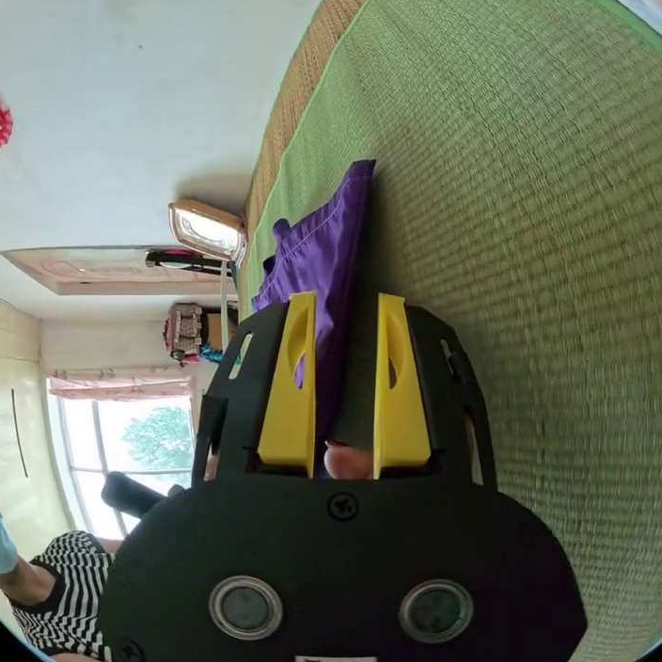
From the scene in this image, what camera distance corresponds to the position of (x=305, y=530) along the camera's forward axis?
0.146 feet

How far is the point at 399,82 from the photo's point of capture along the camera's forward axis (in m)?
0.15

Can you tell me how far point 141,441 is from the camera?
2.69 m

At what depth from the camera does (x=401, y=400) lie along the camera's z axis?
0.07 m

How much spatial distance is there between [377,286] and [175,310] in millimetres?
2539

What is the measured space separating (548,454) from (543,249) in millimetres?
97

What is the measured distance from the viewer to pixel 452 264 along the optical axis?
143 millimetres

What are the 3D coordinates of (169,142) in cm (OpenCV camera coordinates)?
(-49.9, -54.9, 57.7)

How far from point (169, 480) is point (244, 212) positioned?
3511 mm

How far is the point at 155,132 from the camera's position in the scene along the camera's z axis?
520 millimetres

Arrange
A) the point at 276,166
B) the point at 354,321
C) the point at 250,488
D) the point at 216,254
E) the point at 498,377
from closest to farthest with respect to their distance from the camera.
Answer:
the point at 250,488
the point at 498,377
the point at 354,321
the point at 276,166
the point at 216,254

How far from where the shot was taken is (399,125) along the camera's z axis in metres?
0.16

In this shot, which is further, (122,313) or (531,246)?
(122,313)

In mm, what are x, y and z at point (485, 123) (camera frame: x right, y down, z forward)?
(86, -113, 101)

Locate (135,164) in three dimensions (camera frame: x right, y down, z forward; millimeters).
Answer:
(-658, -526, 617)

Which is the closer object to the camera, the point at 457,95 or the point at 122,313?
the point at 457,95

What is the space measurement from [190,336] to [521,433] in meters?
2.58

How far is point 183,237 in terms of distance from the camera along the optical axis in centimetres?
108.5

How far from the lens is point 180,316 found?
2244 millimetres

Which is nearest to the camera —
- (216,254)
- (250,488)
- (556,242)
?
(250,488)

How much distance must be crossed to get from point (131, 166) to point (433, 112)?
972 mm

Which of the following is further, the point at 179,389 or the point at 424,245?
the point at 179,389

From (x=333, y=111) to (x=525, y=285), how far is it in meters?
0.31
